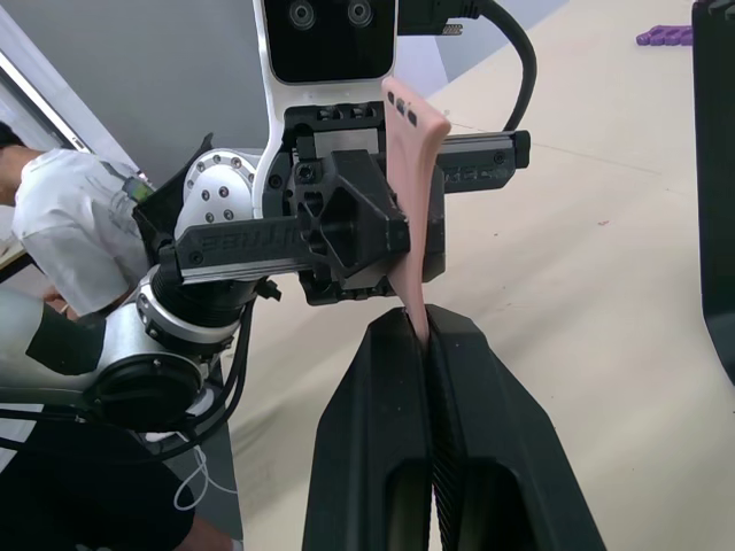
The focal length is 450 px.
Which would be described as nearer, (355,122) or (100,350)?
(355,122)

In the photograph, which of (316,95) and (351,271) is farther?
(316,95)

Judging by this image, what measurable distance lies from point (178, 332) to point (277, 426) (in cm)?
11.3

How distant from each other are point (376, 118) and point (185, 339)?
19.1cm

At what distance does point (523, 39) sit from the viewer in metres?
0.178

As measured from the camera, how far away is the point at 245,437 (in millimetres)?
343

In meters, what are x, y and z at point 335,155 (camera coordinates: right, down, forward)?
(-0.008, -0.029, 0.110)

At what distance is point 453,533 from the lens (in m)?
0.065

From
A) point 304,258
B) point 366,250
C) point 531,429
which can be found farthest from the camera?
point 304,258

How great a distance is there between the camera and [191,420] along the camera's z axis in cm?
30.6

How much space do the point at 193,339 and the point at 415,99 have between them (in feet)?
0.787

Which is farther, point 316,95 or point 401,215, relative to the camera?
point 316,95

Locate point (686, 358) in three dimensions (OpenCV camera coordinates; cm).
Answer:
(16.5, 4.4, 23.4)

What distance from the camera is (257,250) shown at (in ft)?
0.472

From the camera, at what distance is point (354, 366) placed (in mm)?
73

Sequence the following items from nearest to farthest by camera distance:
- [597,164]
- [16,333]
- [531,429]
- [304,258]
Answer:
[531,429], [304,258], [16,333], [597,164]

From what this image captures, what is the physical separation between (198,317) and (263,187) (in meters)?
0.134

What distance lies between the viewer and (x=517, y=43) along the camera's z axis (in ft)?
0.590

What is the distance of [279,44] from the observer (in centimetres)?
14.7

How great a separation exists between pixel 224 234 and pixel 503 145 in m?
0.097

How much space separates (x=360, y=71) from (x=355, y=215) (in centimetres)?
8.5

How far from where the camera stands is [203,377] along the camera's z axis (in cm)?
29.5

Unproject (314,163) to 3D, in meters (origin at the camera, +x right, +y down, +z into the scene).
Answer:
(-0.018, -0.035, 0.146)
